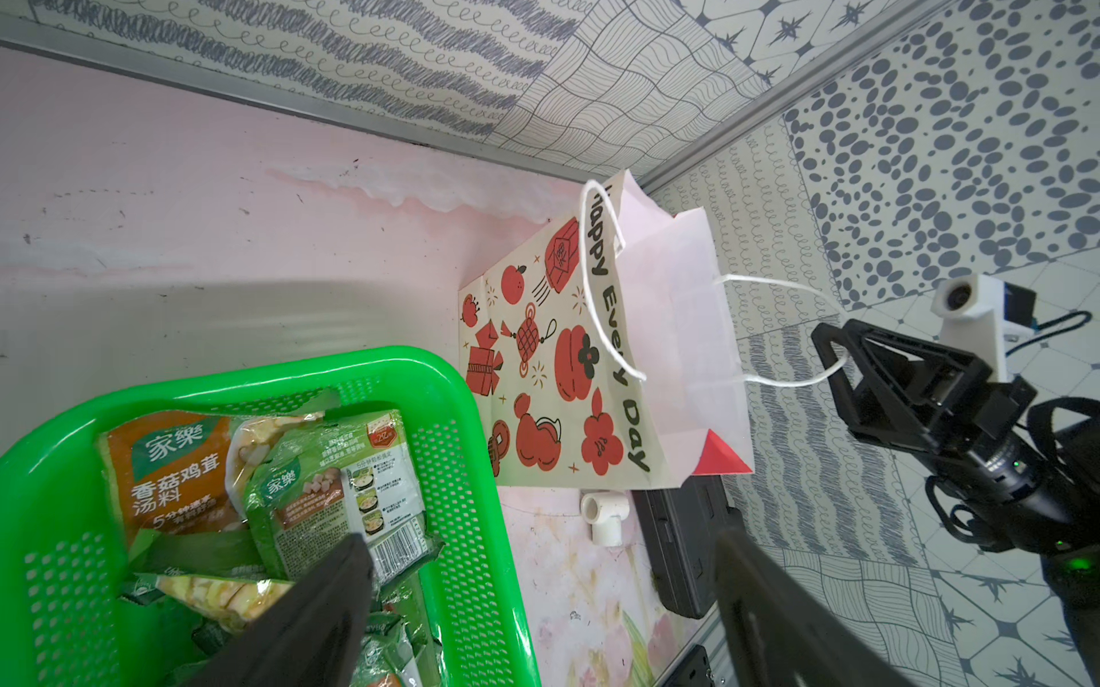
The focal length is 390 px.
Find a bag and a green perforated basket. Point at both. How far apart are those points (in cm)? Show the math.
Bag: at (597, 296), depth ≈ 25.7 cm
Green perforated basket: at (135, 640), depth ≈ 24.6 cm
Difference in the image plane ≈ 36.3 cm
Depth difference = 25.7 − 24.6 = 1.1 cm
Distance = √(difference in the image plane² + depth difference²) = √(36.3² + 1.1²) = 36.3 cm
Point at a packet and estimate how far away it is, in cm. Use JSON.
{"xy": [334, 485], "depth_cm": 31.1}
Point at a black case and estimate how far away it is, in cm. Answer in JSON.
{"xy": [685, 516], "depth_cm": 53.5}
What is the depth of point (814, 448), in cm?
63.2
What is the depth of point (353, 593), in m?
0.087
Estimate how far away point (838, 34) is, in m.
0.534
